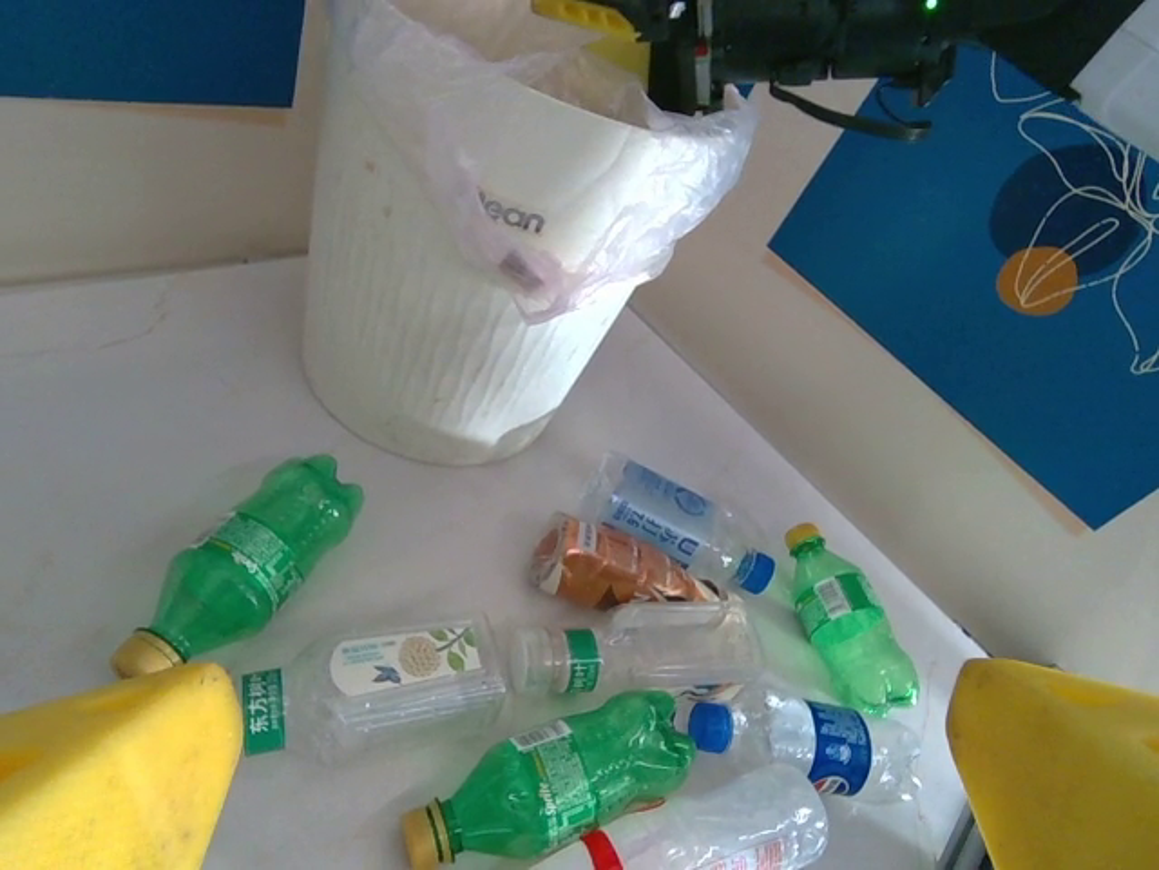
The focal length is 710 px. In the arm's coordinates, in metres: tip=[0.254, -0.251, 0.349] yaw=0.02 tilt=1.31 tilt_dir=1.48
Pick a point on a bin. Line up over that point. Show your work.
Bin: at (419, 309)
Spot straight below the gripper: below the image
Gap right in the image ≈ -0.039 m
Gap up in the image ≈ 0.334 m
Image right, in the arm's axes = (cos(yaw), sin(yaw)) = (cos(0.02), sin(0.02)) = (1.000, 0.020)
Image up, in the arm's axes = (-sin(yaw), cos(yaw)) = (-0.020, 1.000)
Move = gap right × image right + gap up × image up = -0.039 × (1.000, 0.020) + 0.334 × (-0.020, 1.000) = (-0.046, 0.333) m
Goal = tip + move = (0.254, -0.251) + (-0.046, 0.333) = (0.208, 0.082) m
Distance to move = √((-0.046)² + 0.333²) = 0.336 m
Lined up before the move (within 0.02 m)? 0.336 ≥ 0.02, so no
